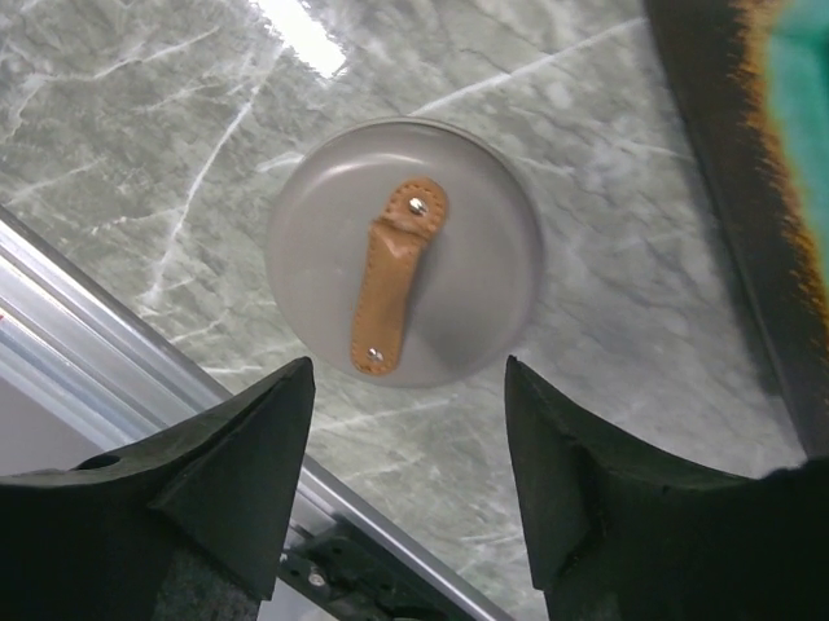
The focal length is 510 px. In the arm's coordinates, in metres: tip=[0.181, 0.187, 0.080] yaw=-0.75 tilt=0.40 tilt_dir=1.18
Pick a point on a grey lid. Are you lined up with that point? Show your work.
Grey lid: pixel (479, 271)
Going straight down, the gripper lands at: (429, 298)
Error right in the picture ≈ 0.018 m
Error up in the picture ≈ 0.011 m
Picture right, in the arm's axes = (cos(yaw), sin(yaw)) = (cos(-0.75), sin(-0.75)) = (0.732, -0.682)
Picture up, in the arm's axes = (-sin(yaw), cos(yaw)) = (0.682, 0.732)
Move = error right * picture right + error up * picture up = 0.018 * (0.732, -0.682) + 0.011 * (0.682, 0.732) = (0.021, -0.004) m
Goal = tip + move = (0.181, 0.187) + (0.021, -0.004) = (0.202, 0.183) m
Distance to move = sqrt(0.021^2 + (-0.004)^2) = 0.021 m
Lined up (within 0.02 m)? 0.021 >= 0.02, so no
